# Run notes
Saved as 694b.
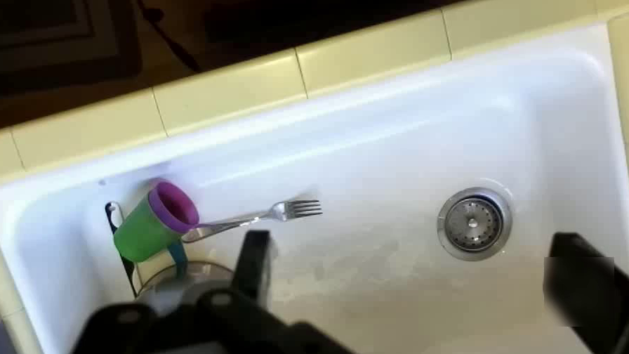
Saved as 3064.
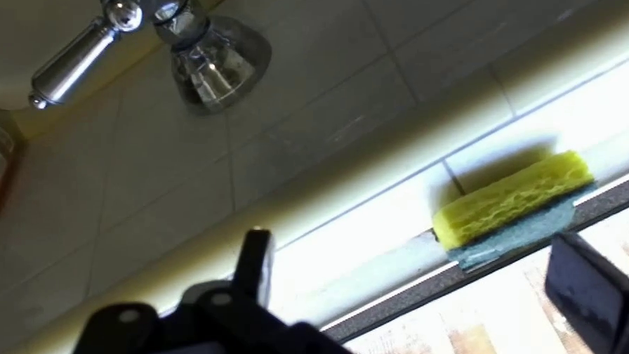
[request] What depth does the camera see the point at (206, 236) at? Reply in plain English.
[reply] The z-distance from the camera to the point at (206, 236) is 10.6 inches.
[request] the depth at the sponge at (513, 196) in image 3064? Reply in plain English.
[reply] The sponge at (513, 196) in image 3064 sits 9.3 inches from the camera.
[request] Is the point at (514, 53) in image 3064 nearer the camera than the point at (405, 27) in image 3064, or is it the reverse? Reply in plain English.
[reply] In the depth comparison of the point at (514, 53) in image 3064 and the point at (405, 27) in image 3064, the closer one is the point at (514, 53) in image 3064.
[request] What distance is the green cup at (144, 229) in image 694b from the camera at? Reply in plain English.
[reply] The green cup at (144, 229) in image 694b is at a depth of 26.1 inches.
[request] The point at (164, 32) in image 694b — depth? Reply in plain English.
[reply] The estimated depth of the point at (164, 32) in image 694b from the camera is 60.3 inches.
